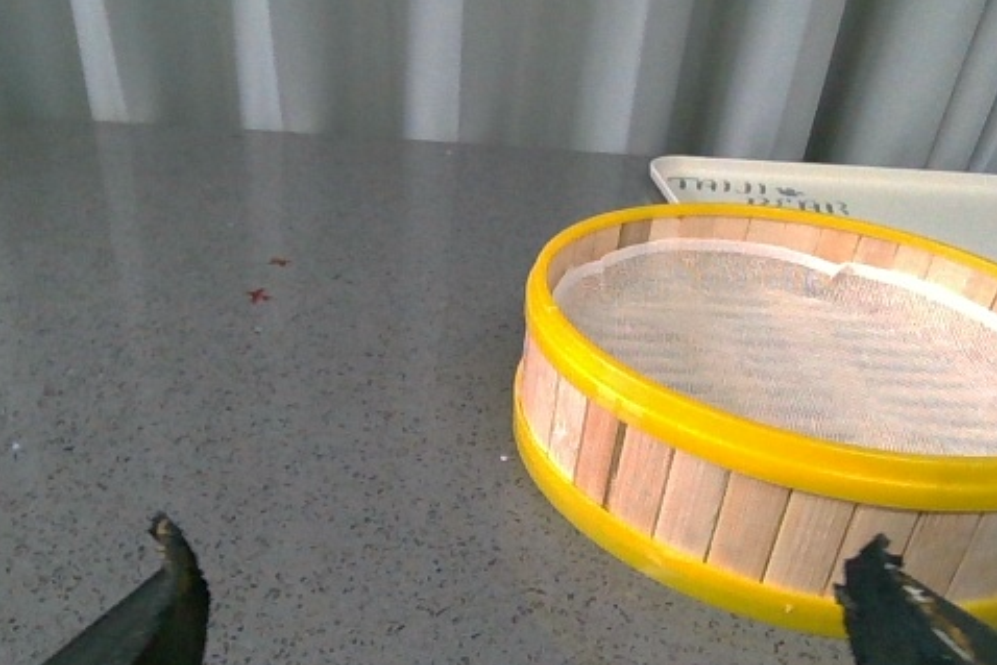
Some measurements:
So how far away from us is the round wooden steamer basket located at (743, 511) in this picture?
24.8 cm.
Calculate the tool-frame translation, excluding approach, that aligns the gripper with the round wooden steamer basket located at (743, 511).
8.1 cm to the right and 8.1 cm down.
